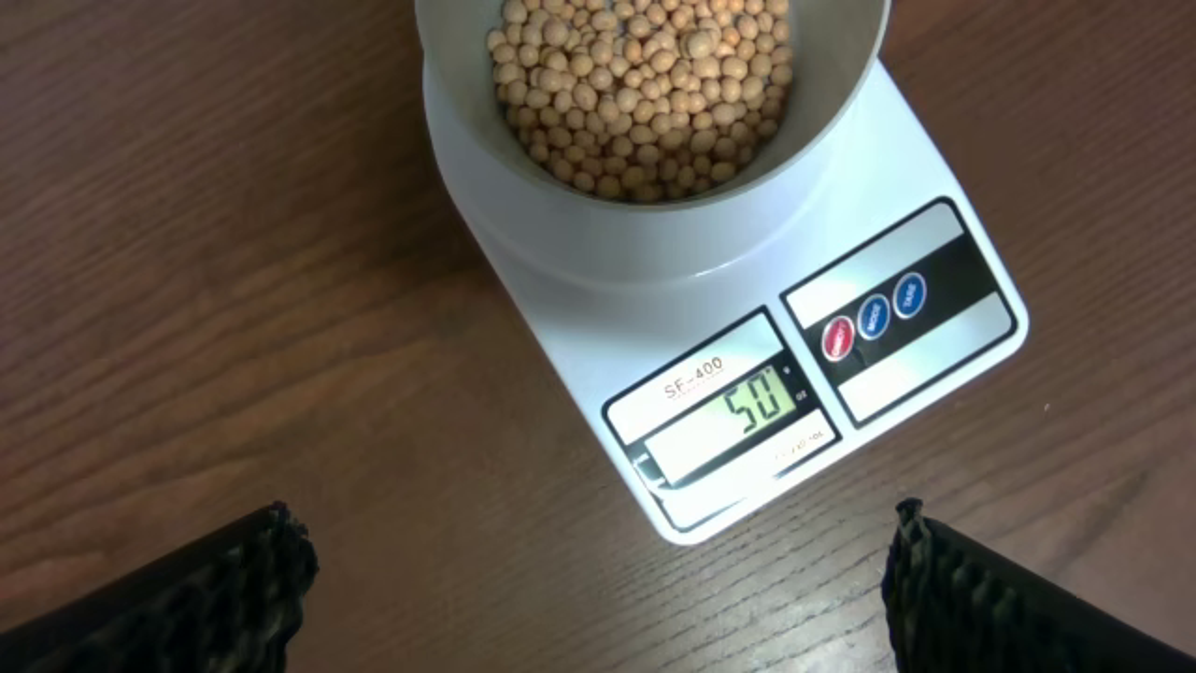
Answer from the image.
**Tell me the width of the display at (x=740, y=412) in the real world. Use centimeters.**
1.8 centimeters

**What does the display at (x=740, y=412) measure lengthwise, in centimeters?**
5.1 centimeters

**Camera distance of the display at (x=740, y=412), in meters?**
0.211 meters

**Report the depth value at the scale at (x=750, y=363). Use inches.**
8.3 inches

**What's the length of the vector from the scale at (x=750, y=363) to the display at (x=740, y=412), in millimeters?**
17 millimeters

